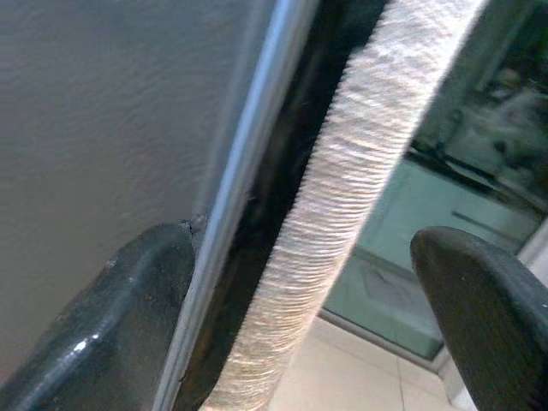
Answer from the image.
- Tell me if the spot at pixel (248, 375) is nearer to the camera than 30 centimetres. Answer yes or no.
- Yes
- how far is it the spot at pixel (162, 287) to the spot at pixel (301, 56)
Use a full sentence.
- The straight-line distance between the spot at pixel (162, 287) and the spot at pixel (301, 56) is 6.0 centimetres.
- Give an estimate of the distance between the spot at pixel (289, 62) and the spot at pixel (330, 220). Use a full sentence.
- The distance from the spot at pixel (289, 62) to the spot at pixel (330, 220) is 3.8 centimetres.
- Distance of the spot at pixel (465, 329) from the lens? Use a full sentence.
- Seen from the camera, the spot at pixel (465, 329) lies at a depth of 7.6 centimetres.
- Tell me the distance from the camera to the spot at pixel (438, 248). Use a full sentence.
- The camera sees the spot at pixel (438, 248) at a depth of 8.7 centimetres.
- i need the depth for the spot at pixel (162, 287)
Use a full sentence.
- In camera coordinates, the spot at pixel (162, 287) has a depth of 7.7 centimetres.
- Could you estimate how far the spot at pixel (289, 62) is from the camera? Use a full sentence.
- In this image, the depth of the spot at pixel (289, 62) is roughly 7.7 centimetres.
